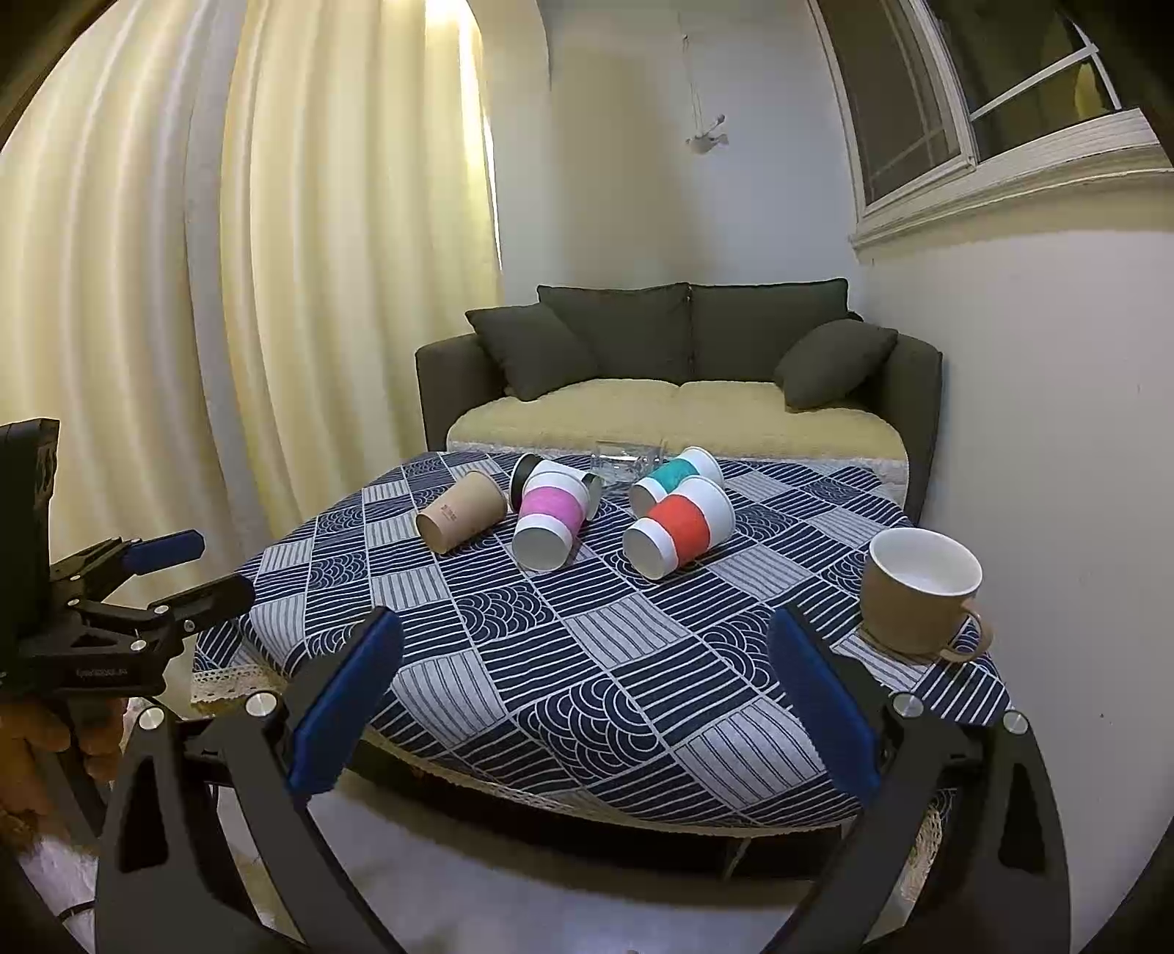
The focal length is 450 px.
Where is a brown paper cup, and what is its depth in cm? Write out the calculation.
Position in the image: (461, 511)
Edges: (422, 538), (498, 487)
Apparent span = √((498 - 422)² + (538 - 487)²) = 92 px
Physical span ≈ 10.2 cm
Distance from the camera = focal length · physical span / apparent span = 450 · 10.2 / 92 = 49.9 cm
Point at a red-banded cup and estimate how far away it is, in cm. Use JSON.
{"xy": [678, 525], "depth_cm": 38.5}
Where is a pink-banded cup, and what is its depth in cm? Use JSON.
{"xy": [551, 514], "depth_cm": 42.1}
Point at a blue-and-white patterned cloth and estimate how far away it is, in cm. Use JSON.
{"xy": [587, 660], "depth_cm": 30.6}
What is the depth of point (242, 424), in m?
0.727
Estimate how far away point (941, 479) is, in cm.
77.7
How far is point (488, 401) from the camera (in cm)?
128.5
